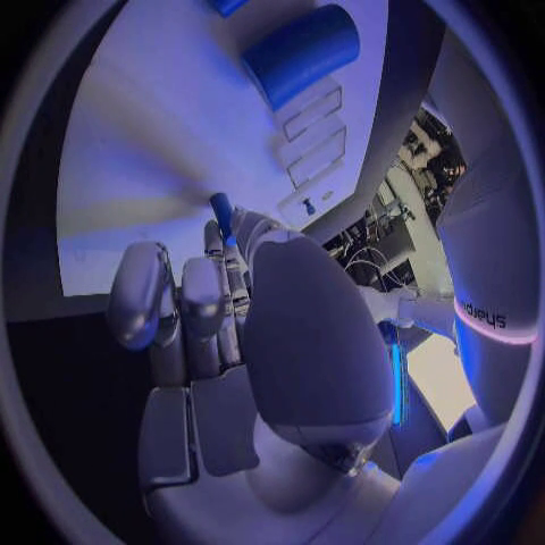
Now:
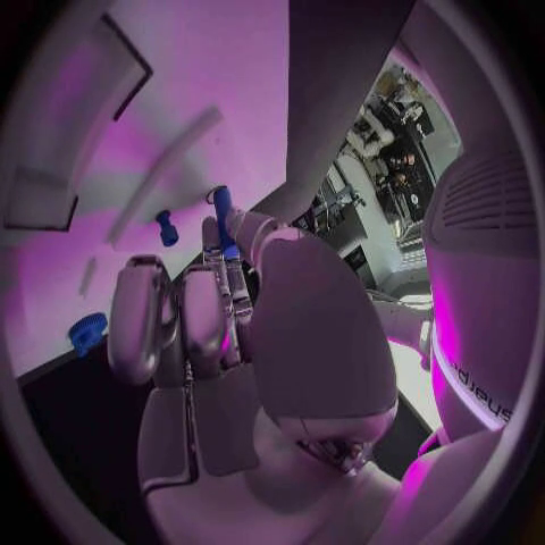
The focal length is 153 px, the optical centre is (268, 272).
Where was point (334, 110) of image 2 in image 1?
[384, 151]
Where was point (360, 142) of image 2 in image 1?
[408, 154]
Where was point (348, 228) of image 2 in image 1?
[396, 241]
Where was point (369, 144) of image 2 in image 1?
[417, 156]
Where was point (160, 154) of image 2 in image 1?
[320, 174]
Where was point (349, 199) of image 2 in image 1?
[398, 211]
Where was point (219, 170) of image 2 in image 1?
[332, 184]
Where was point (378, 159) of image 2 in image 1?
[427, 171]
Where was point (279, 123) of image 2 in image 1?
[359, 163]
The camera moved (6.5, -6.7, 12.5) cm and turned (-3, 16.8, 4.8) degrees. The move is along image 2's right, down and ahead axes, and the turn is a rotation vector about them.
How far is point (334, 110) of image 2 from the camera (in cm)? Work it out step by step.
Same point in image 1: (384, 151)
Lens distortion: too large to triangulate
Depth ≈ 12.5 cm
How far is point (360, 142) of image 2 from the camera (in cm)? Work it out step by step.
Same point in image 1: (408, 154)
Lens distortion: too large to triangulate
Depth ≈ 171.0 cm
